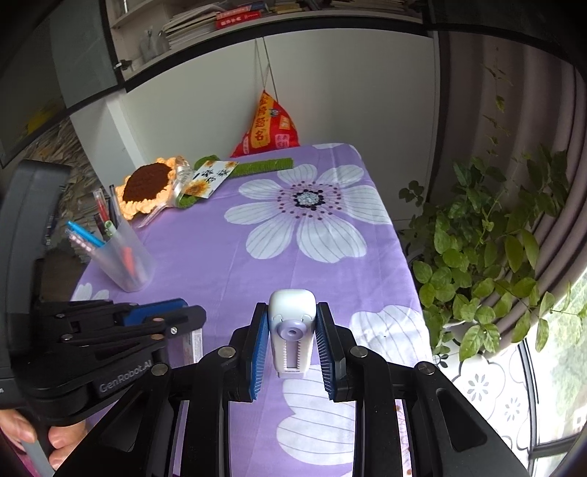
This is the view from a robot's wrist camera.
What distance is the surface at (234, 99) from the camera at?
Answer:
Roughly 22.0 inches.
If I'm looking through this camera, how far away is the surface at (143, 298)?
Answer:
Roughly 10.4 inches.
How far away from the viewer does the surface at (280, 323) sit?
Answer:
Roughly 4.3 inches.
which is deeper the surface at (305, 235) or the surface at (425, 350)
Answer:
The surface at (305, 235).
